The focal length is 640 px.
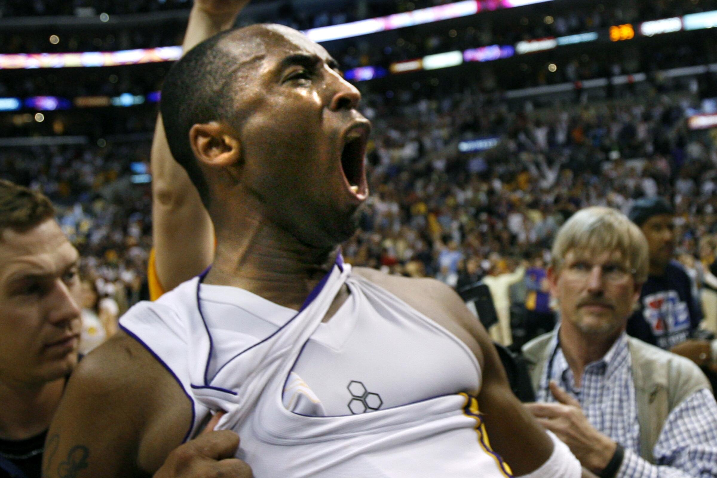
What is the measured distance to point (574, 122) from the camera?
19828mm

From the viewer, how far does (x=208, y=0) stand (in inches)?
65.7

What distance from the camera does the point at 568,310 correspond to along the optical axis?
2.31 m

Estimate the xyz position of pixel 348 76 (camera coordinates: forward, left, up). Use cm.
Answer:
(2572, 39, 648)

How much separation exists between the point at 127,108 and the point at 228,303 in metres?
30.9

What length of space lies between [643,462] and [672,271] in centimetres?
256

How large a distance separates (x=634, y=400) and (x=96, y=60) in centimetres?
3056

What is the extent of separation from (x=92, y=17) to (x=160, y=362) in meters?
30.9

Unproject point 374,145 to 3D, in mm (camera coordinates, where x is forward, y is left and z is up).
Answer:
(21688, -548, 3152)

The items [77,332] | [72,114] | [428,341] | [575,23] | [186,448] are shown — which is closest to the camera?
[186,448]

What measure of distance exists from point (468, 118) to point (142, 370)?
2188 cm

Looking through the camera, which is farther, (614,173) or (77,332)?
(614,173)

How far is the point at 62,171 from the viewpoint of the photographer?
25625 mm

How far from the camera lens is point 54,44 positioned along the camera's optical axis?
94.8 feet

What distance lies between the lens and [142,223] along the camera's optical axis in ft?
68.6

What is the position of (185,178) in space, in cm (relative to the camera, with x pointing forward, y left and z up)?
(167, 45, 16)

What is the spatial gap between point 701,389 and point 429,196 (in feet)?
52.6

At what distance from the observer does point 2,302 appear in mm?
1629

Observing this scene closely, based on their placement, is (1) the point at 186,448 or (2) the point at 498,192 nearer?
(1) the point at 186,448

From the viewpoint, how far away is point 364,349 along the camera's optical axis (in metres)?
1.20

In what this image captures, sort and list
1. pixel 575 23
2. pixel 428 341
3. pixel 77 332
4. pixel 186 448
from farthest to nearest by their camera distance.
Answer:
1. pixel 575 23
2. pixel 77 332
3. pixel 428 341
4. pixel 186 448

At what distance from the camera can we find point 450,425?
3.83 feet

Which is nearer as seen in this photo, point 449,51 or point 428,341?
point 428,341
